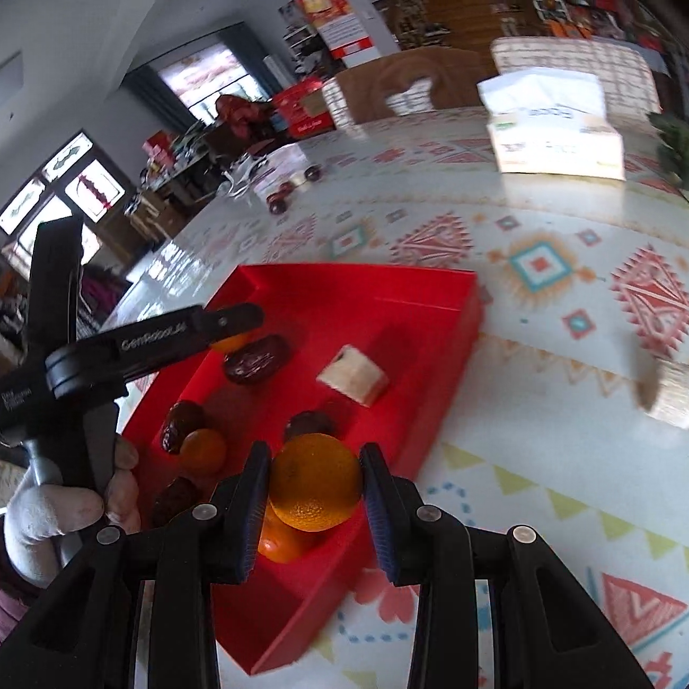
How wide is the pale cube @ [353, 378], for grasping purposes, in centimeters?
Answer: It's about 3.3 cm across.
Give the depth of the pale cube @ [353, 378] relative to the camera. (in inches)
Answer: I'd say 6.6 in.
